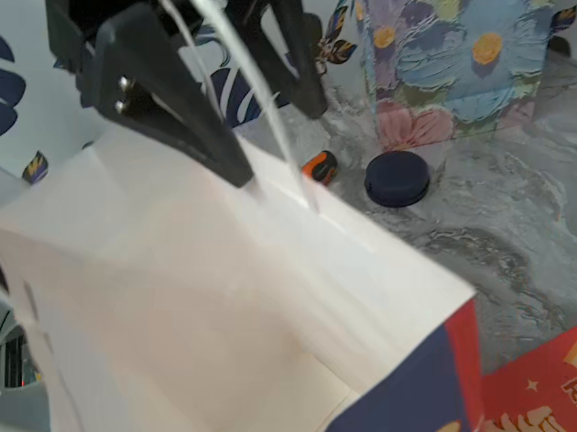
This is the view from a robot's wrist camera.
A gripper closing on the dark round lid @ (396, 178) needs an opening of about 8.3 centimeters.
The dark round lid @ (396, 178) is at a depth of 56.8 centimeters.
